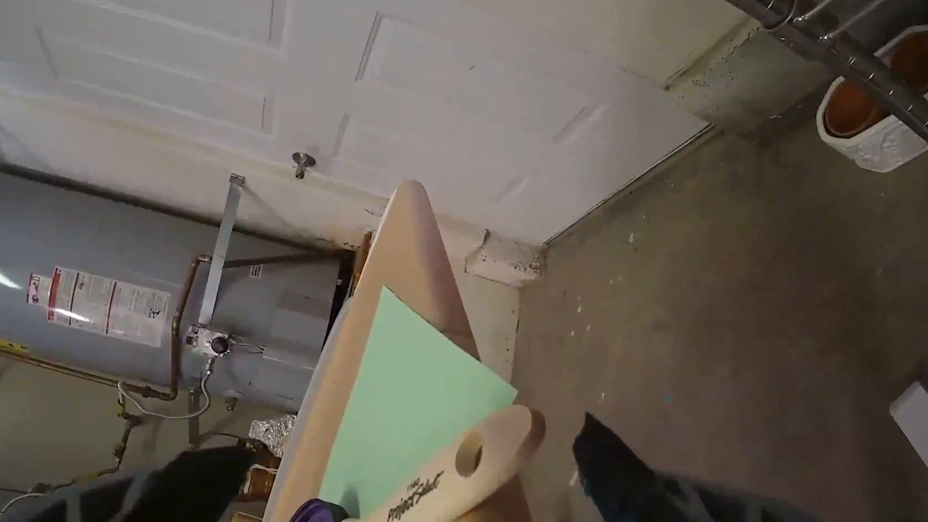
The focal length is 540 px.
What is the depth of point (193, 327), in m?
1.698
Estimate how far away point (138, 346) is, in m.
1.740
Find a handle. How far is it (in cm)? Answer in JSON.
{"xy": [496, 447], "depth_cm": 13.3}
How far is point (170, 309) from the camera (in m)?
1.727
